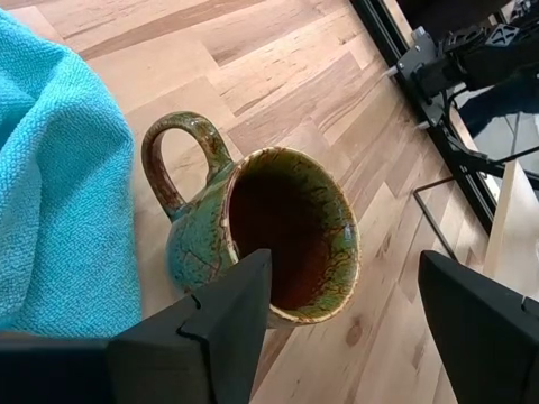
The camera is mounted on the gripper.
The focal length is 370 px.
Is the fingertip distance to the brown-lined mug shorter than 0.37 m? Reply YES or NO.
YES
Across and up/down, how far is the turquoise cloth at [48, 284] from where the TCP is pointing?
0.16 m to the left, then 0.05 m down
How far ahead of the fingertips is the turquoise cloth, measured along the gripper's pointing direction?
about 0.07 m
